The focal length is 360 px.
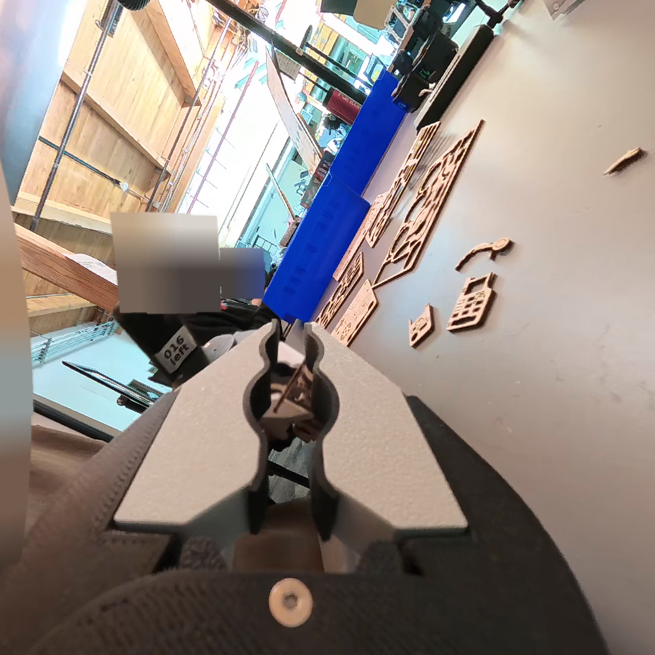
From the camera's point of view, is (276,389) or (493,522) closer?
(493,522)

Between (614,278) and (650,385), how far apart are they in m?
0.048

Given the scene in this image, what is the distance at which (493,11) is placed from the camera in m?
0.495

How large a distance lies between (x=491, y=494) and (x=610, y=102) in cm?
22.5

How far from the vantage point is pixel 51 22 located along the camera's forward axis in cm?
192.2

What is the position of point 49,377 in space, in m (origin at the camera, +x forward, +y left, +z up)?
(4.034, 3.447, -0.642)

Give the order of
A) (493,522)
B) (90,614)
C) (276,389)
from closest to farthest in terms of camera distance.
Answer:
(90,614) → (493,522) → (276,389)

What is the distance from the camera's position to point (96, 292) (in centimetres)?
193.0

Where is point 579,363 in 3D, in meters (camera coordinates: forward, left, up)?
(0.136, -0.088, -0.014)

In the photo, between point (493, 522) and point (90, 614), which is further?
point (493, 522)

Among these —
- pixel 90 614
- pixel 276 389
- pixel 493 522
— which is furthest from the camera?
pixel 276 389

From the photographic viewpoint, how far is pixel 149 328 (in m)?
0.280

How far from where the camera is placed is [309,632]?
0.143 ft

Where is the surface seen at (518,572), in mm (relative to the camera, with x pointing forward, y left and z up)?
(57, -30, -40)

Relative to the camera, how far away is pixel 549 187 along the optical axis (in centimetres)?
21.3

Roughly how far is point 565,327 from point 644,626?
9.7cm

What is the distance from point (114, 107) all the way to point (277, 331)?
559.5cm

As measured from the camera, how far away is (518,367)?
0.525ft

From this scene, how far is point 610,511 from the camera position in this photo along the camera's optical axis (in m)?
0.101

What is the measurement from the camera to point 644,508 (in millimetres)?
96

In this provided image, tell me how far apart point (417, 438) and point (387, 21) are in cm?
319.5

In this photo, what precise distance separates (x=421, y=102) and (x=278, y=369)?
0.761 m
